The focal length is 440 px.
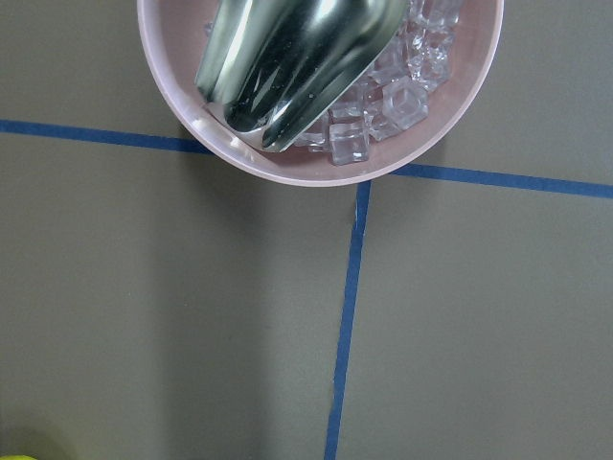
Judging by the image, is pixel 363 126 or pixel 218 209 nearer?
pixel 363 126

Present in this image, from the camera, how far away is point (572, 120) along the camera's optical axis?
340 mm

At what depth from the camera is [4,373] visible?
37.7 cm

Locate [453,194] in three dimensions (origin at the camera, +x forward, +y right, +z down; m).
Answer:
(0.348, 0.115, -0.027)

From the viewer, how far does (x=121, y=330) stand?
37.0 cm

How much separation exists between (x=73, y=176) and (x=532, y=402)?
1.371 ft

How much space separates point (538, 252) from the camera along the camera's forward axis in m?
0.352

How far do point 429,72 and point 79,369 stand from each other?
1.186ft

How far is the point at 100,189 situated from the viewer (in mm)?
357

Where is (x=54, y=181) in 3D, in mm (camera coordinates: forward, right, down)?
(357, -205, -38)

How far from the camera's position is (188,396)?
0.374m

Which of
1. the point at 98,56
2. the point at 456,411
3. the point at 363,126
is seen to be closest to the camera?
the point at 363,126

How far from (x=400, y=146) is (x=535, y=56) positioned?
0.495 feet

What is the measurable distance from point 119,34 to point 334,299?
0.268m

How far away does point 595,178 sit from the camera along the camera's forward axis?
13.57 inches

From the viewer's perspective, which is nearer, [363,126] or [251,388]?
[363,126]

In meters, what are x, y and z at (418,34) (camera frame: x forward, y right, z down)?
(0.289, 0.072, -0.126)

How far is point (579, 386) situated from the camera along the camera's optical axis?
36.4 cm

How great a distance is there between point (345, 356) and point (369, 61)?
0.757ft

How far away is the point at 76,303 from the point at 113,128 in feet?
0.483

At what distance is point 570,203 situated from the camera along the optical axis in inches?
13.66

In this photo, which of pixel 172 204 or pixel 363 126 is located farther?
pixel 172 204

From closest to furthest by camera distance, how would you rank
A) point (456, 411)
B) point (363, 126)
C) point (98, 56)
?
point (363, 126)
point (98, 56)
point (456, 411)
